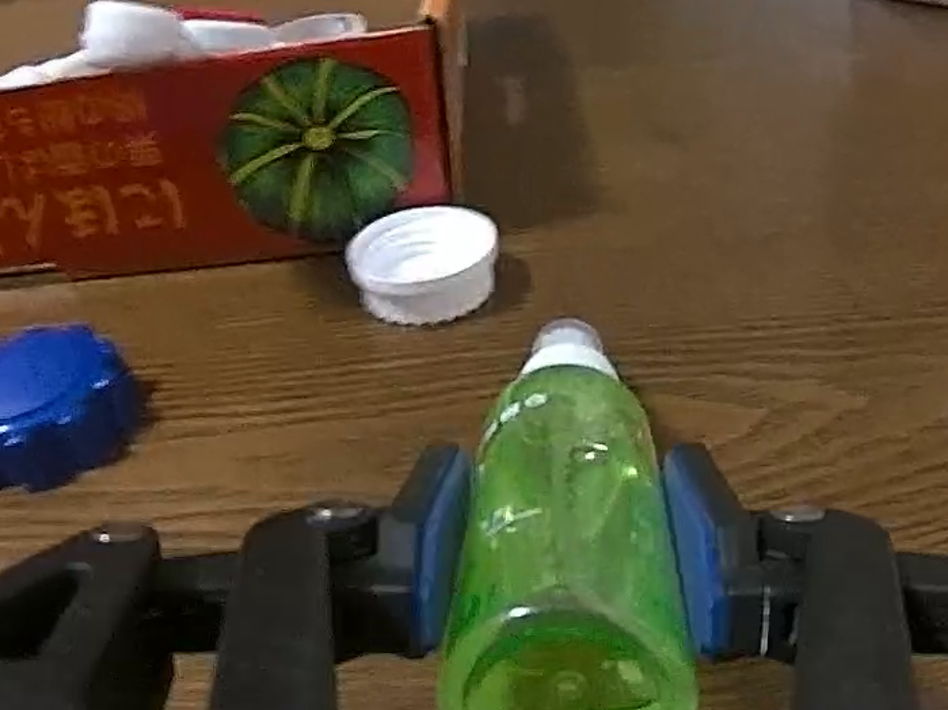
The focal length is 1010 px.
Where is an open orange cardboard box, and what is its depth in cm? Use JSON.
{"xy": [76, 184], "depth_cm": 28.7}
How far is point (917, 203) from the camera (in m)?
0.316
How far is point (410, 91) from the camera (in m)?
0.284
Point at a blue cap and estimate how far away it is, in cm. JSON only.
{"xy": [37, 407], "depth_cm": 22.1}
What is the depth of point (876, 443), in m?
0.220
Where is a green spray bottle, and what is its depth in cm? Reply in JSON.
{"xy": [564, 539], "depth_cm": 11.3}
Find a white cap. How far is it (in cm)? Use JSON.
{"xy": [422, 266], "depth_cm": 27.1}
